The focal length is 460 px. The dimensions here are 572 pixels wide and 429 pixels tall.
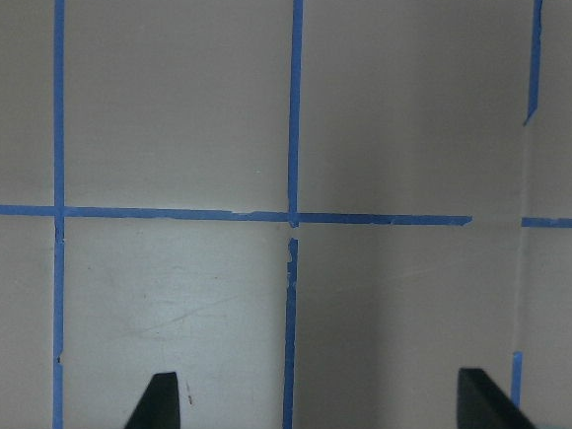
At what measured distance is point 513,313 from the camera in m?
0.48

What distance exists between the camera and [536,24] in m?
0.47

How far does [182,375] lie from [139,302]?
0.09 metres

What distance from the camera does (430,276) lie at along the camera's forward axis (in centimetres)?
48.0

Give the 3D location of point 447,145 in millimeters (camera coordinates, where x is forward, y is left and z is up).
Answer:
(475, -166, 71)

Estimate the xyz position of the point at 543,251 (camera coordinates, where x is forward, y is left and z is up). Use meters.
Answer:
(0.482, -0.270, -0.039)

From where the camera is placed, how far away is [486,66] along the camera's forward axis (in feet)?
1.55

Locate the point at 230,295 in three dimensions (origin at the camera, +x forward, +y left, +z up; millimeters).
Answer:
(477, 58, -85)

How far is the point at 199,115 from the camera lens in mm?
468

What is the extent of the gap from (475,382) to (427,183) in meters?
0.36

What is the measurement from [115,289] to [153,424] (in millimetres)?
385

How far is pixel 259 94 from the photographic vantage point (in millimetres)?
469

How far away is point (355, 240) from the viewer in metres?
0.48

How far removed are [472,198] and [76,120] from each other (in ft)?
1.37

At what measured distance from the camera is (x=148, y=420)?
116 mm

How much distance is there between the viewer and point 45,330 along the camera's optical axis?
47.4 cm

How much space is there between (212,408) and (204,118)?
304 mm

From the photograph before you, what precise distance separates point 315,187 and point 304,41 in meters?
0.15
